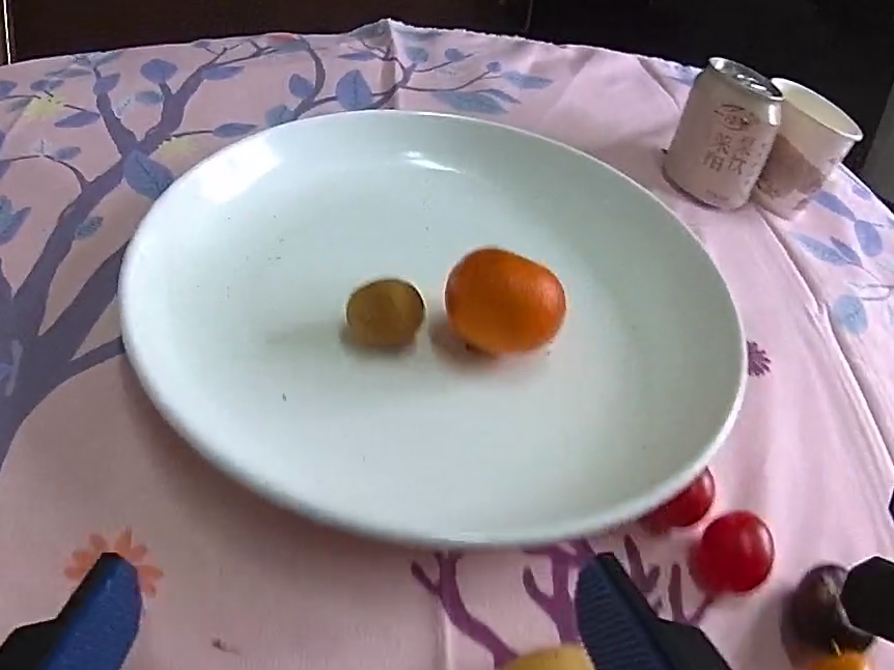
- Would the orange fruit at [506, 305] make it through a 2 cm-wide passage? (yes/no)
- No.
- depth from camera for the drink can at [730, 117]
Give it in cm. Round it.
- 31 cm.
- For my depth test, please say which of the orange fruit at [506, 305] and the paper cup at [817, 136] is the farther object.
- The paper cup.
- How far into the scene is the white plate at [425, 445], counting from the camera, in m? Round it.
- 0.22 m.
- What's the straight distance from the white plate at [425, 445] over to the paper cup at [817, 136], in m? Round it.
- 0.34 m.
